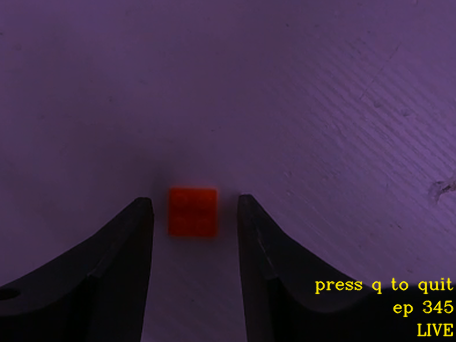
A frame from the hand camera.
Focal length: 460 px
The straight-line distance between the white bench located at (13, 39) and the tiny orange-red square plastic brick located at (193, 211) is 3.4 in.
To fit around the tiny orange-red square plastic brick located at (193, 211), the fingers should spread 0.6 in.
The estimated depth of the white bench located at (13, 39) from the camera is 6.2 in.
